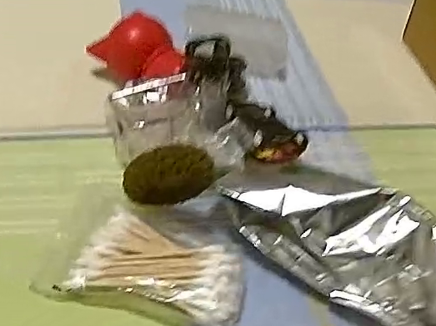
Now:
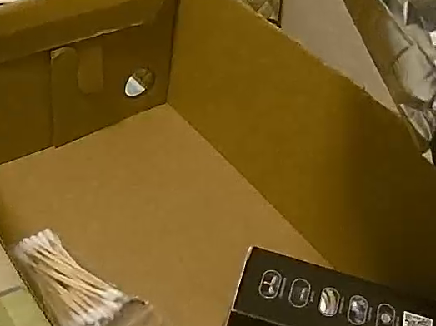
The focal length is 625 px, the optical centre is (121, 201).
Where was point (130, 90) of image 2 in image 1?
out of view
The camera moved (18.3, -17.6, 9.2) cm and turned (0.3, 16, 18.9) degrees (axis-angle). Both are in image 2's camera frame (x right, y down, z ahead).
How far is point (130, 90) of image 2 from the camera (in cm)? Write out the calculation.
Same point in image 1: out of view, so can't triangulate
Depth ≈ 48.0 cm
